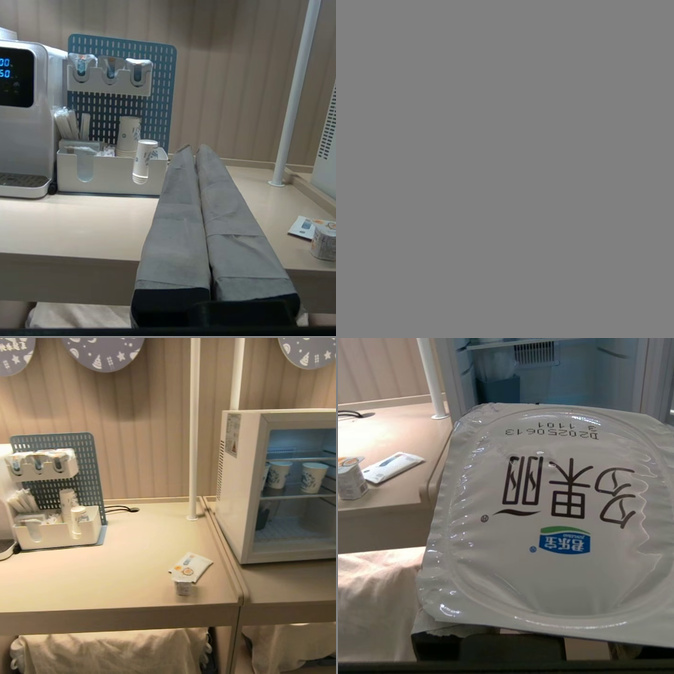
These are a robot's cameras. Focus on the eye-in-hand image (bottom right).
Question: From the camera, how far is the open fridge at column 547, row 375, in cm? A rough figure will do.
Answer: 74 cm

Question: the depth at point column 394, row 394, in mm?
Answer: 1108 mm

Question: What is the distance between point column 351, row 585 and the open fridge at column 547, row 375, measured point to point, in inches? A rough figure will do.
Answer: 29 in

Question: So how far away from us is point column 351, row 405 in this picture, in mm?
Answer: 1121 mm

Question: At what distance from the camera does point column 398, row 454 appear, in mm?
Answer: 703 mm

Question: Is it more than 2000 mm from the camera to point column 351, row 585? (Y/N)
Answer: N

